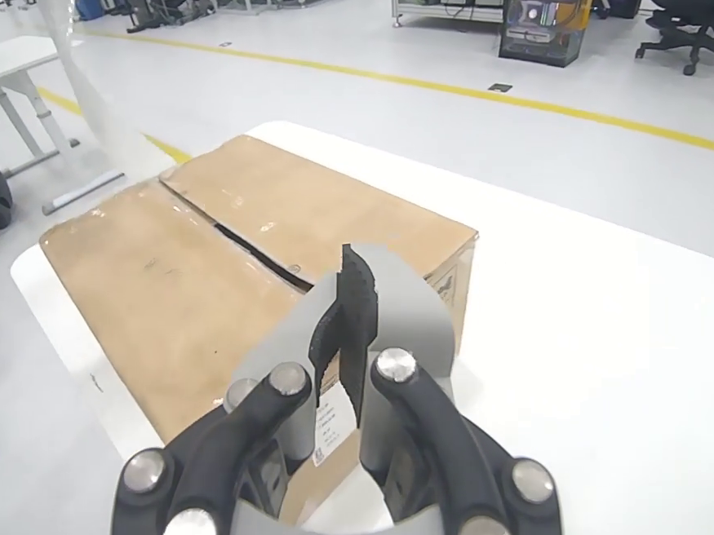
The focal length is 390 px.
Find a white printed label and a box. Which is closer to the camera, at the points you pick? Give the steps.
White printed label: pixel (334, 423), depth ≈ 26.2 cm
Box: pixel (185, 267), depth ≈ 29.3 cm
Compare the depths: 26.2 < 29.3
Closer to the camera: white printed label
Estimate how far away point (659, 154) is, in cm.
165.4
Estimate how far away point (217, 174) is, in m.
0.385
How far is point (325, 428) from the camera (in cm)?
25.6
